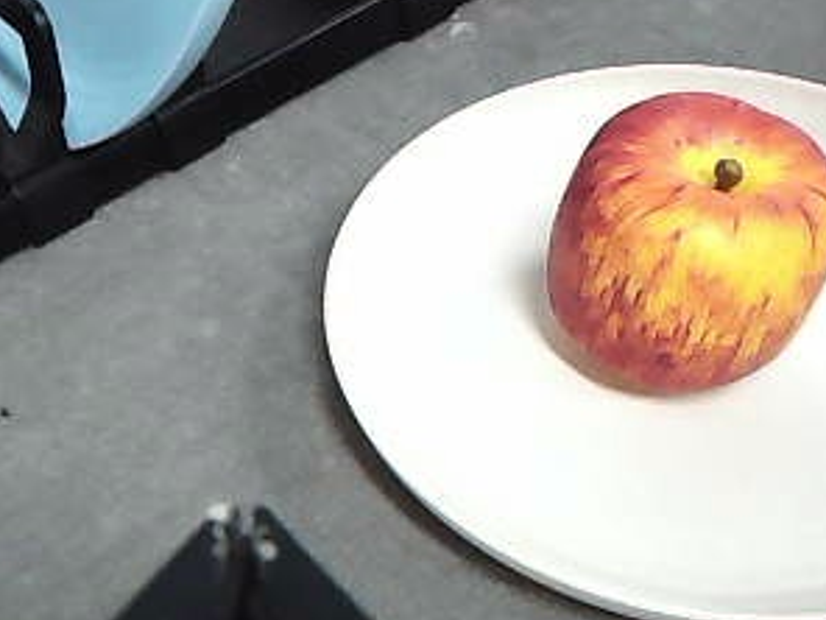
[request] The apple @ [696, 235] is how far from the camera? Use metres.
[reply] approximately 0.309m
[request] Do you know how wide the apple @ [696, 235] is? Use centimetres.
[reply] approximately 6.5cm
